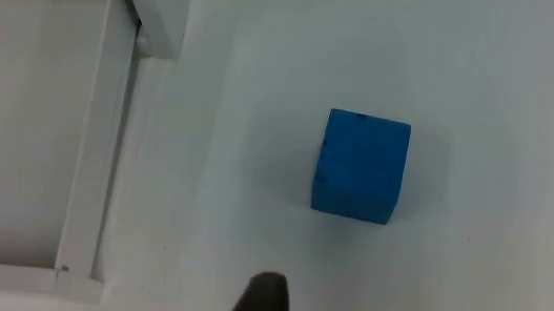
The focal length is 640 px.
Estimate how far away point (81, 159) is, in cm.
34.7
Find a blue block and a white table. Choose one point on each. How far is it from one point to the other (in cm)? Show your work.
Blue block: at (361, 165), depth ≈ 37.1 cm
White table: at (509, 30), depth ≈ 47.9 cm
Offset in the image plane ≈ 15.2 cm
Depth offset = 47.9 − 37.1 = 10.8 cm
Straight-line distance = √(offset in the image plane² + depth offset²) = √(15.2² + 10.8²) = 18.6 cm
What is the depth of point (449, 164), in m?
0.430
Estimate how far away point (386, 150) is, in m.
0.375
